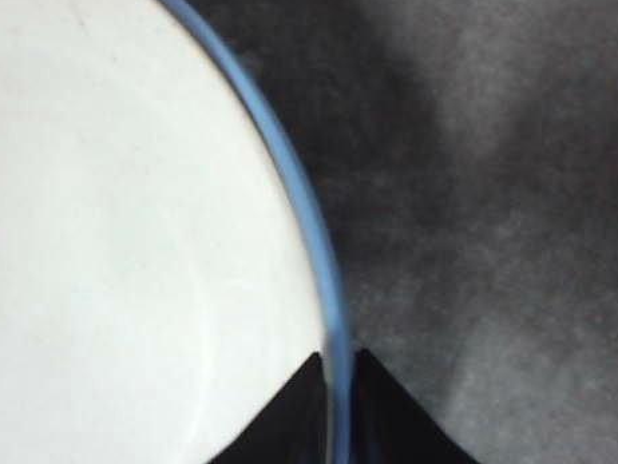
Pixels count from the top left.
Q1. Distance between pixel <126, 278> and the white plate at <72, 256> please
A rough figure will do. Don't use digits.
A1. two centimetres

